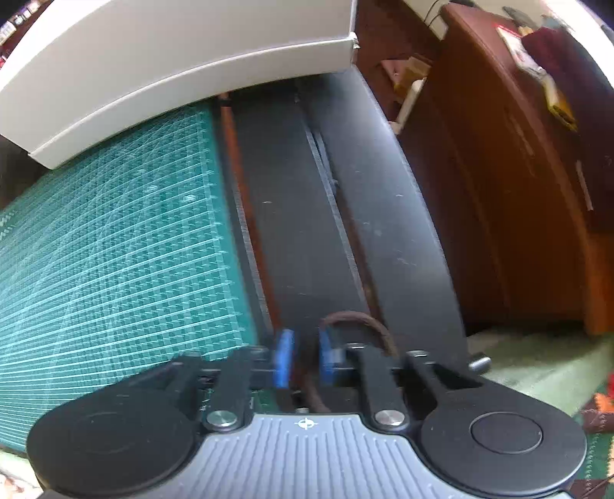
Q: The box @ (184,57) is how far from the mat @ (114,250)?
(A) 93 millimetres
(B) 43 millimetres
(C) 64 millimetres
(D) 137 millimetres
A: (D) 137 millimetres
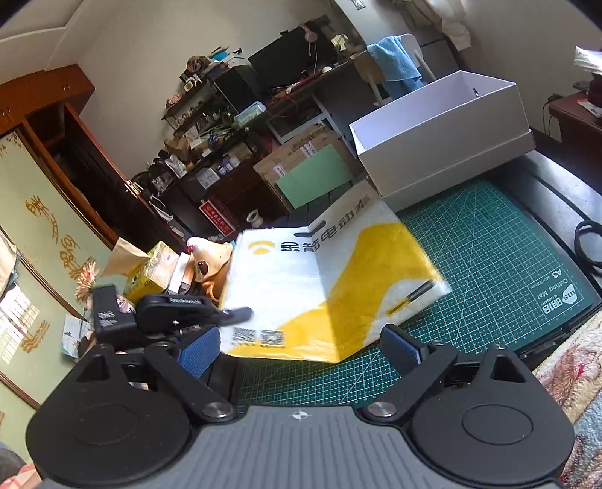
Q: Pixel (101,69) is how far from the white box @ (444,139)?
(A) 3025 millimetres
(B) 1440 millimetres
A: (A) 3025 millimetres
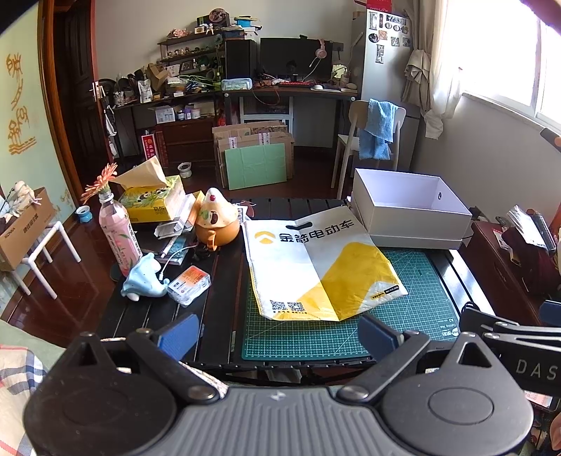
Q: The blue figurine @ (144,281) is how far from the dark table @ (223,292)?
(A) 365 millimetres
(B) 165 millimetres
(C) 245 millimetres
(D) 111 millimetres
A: (B) 165 millimetres
